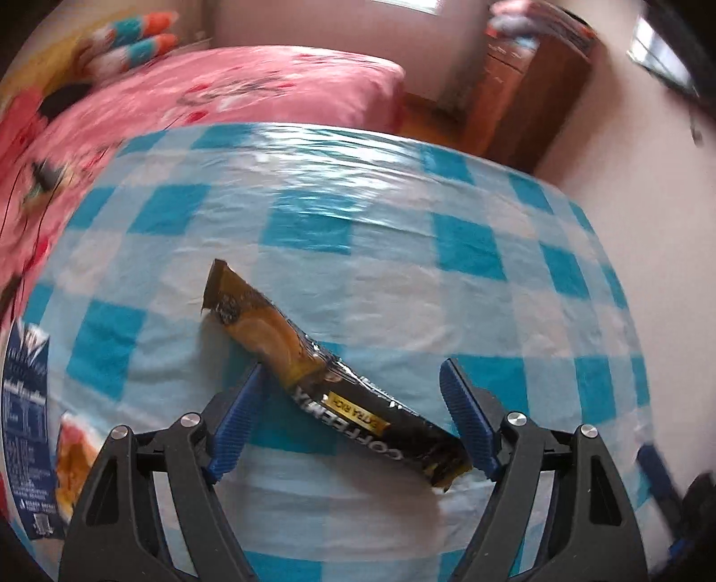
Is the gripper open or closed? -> The gripper is open.
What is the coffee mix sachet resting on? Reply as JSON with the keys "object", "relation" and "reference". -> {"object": "coffee mix sachet", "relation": "on", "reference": "checked tablecloth"}
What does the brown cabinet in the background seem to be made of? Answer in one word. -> Wood
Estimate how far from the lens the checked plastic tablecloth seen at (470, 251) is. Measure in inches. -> 7.4 in
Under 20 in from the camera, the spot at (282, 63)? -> nope
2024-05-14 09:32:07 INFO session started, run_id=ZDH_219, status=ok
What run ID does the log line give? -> The run ID in the log line is ZDH_219.
